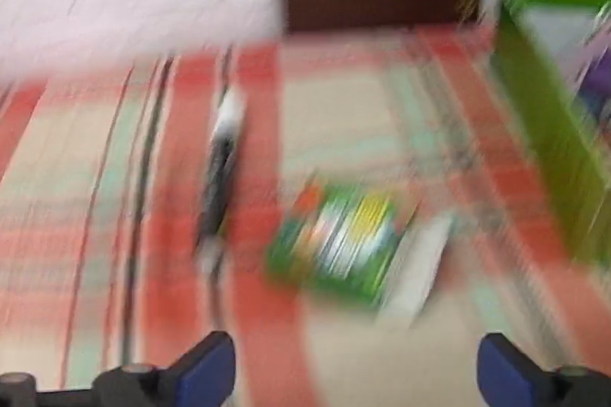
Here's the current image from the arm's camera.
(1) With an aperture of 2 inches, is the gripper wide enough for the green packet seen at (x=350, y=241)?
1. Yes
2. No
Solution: 2
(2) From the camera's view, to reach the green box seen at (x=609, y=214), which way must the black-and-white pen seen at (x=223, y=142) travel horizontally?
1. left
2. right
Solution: 2
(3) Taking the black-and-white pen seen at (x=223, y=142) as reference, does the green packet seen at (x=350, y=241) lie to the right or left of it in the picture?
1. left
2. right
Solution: 2
